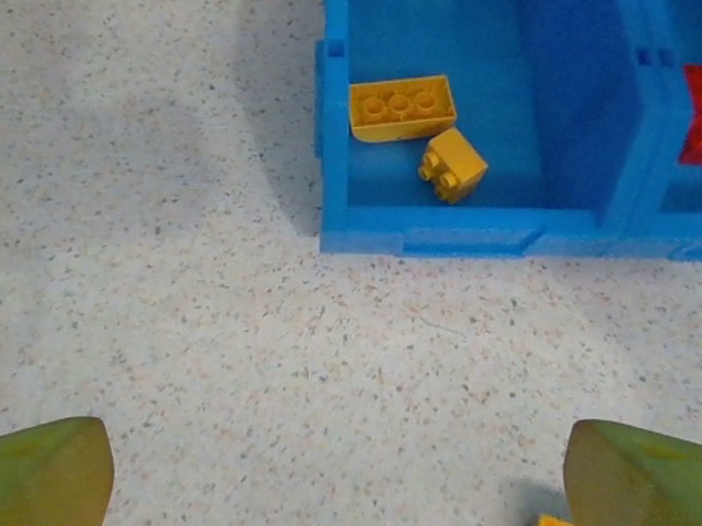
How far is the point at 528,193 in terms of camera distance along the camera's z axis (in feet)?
1.209

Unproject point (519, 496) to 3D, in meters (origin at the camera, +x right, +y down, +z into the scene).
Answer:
(0.085, 0.118, 0.311)

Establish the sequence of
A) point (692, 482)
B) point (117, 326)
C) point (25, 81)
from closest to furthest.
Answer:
point (692, 482)
point (117, 326)
point (25, 81)

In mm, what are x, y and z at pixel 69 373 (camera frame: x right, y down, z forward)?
(-151, 59, 315)

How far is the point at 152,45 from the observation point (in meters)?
0.392

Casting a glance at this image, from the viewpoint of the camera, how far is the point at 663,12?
28.2 centimetres

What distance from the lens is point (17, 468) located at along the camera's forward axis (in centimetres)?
7.3

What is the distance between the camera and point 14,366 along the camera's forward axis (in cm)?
31.5

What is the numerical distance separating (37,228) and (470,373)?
0.263 m

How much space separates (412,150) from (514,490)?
201 mm

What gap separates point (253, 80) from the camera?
1.271ft

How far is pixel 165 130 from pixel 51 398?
0.172 meters

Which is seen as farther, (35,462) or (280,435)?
(280,435)

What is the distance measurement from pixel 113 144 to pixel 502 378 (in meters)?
0.271

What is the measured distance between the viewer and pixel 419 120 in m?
0.353

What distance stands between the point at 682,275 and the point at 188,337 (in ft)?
0.951

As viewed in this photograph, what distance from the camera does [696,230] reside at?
0.308 metres

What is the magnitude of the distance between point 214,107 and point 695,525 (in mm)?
361

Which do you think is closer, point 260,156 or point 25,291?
point 25,291

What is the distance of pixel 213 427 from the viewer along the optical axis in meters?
0.312

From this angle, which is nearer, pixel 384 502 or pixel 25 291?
pixel 384 502

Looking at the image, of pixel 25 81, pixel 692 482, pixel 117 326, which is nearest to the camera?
pixel 692 482

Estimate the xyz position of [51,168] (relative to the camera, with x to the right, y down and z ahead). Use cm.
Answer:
(-18.5, -5.8, 35.6)
